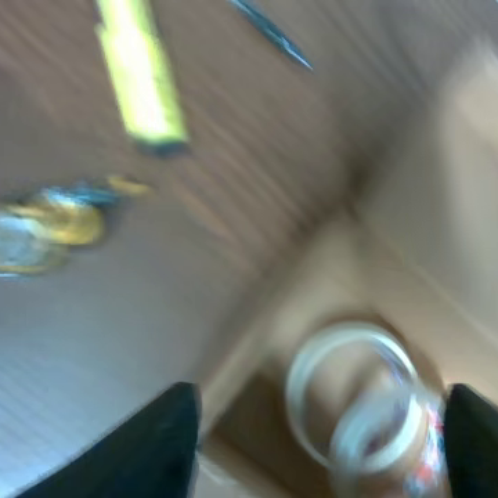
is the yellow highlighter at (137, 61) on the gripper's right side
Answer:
No
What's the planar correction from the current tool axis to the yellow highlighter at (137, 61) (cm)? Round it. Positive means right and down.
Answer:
[-12, -5]
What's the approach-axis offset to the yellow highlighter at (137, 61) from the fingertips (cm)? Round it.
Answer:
25
